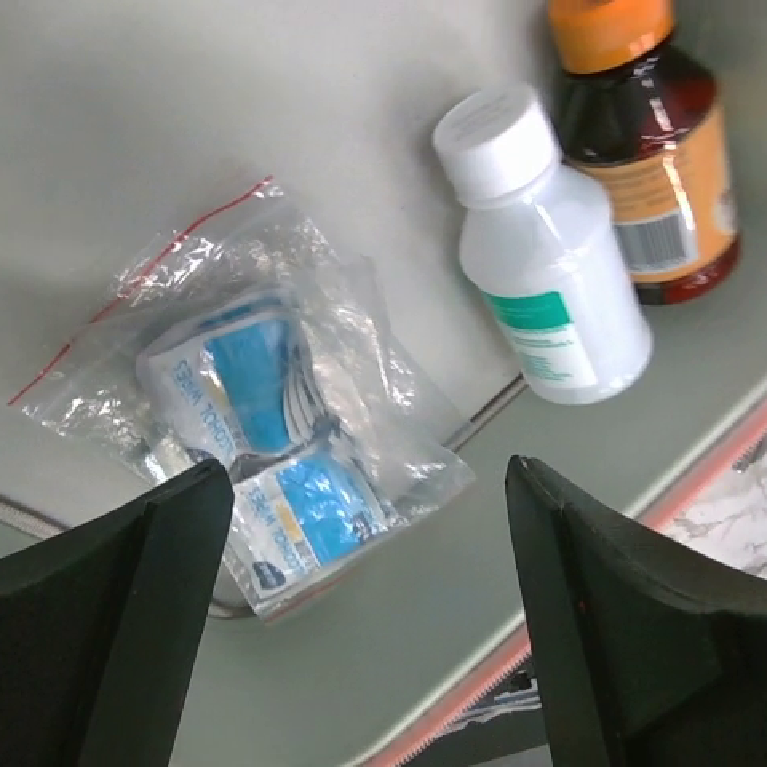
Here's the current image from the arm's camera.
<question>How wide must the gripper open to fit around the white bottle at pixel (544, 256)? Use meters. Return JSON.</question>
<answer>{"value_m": 0.044}</answer>
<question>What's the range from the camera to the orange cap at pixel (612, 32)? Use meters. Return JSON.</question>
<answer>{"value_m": 0.157}</answer>
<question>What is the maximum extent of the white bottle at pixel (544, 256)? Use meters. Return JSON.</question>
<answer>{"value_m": 0.103}</answer>
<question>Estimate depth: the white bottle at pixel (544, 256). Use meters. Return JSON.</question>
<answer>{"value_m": 0.170}</answer>
